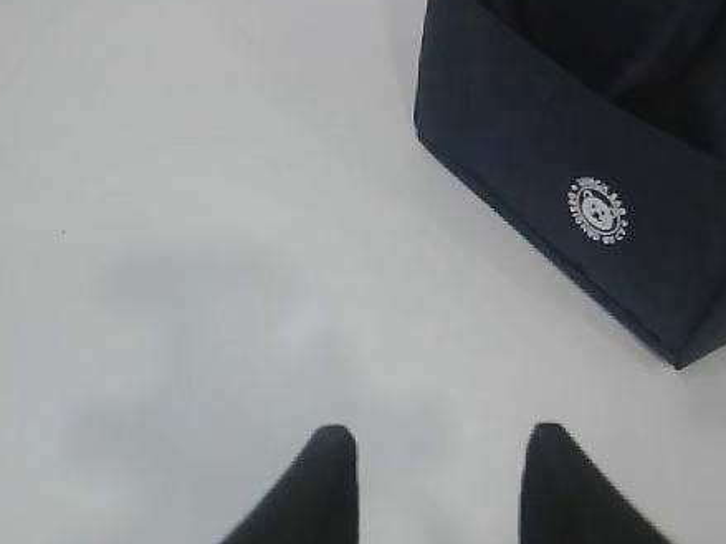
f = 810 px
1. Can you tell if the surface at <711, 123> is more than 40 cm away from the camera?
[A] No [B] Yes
[A]
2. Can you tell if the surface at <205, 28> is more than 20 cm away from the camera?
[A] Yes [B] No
[A]
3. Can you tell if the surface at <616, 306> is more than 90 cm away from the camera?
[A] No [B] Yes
[A]
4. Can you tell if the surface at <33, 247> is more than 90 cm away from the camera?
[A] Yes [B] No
[B]
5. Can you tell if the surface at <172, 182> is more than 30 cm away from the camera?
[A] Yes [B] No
[A]
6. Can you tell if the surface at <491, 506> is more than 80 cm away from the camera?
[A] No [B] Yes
[A]
